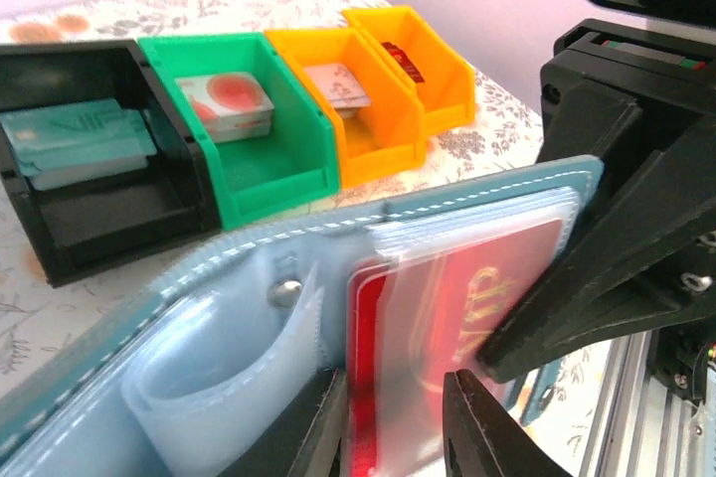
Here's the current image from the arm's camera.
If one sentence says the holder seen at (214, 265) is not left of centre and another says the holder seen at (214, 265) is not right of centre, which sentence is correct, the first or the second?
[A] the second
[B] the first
[A] the second

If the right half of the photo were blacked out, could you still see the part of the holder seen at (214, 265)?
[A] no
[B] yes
[B] yes

